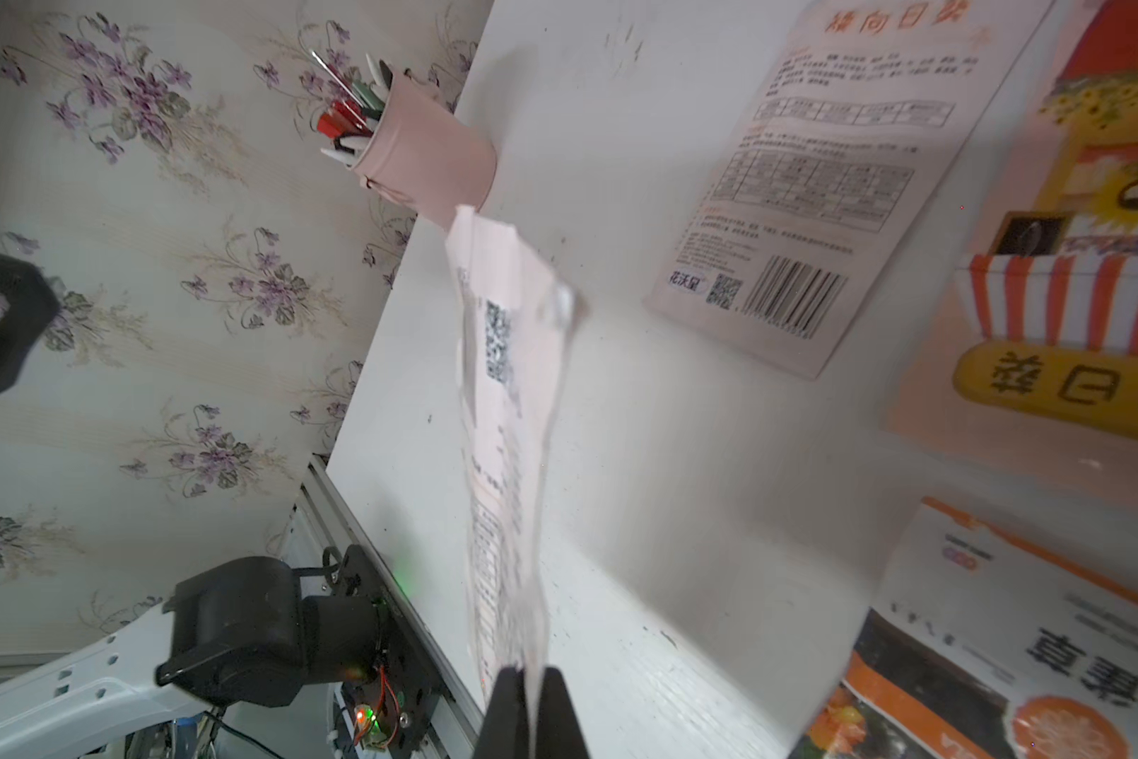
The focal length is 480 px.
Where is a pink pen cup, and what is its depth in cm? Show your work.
Position in the image: (427, 160)
Opposite edges: (377, 128), (490, 186)
Apparent size = sqrt((490 - 377)**2 + (186 - 128)**2) = 127 px
Actual size ~ 11.2 cm
Depth = focal length * actual size / apparent size = 480 * 11.2 / 127 = 42.3 cm
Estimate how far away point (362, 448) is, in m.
0.541
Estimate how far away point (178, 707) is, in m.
0.308
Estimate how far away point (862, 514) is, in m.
0.189
